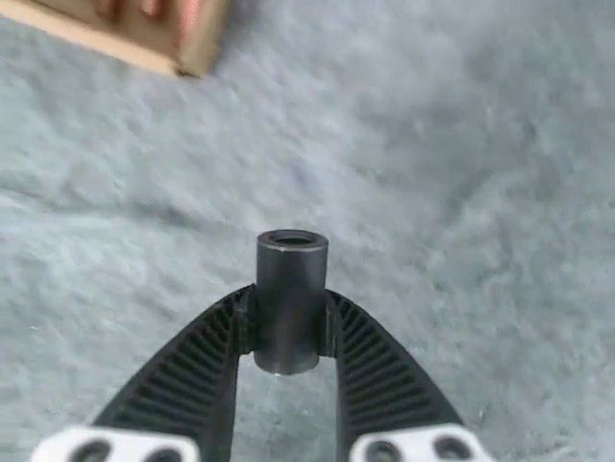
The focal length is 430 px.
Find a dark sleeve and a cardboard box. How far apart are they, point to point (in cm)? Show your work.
Dark sleeve: pixel (291, 279), depth ≈ 11.1 cm
Cardboard box: pixel (198, 42), depth ≈ 16.5 cm
Difference across the image ≈ 9.2 cm
Depth difference = 16.5 − 11.1 = 5.4 cm
Distance = √(difference across the image² + depth difference²) = √(9.2² + 5.4²) = 10.7 cm
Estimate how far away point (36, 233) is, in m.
0.20
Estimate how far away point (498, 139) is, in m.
0.19
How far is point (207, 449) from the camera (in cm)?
7.7
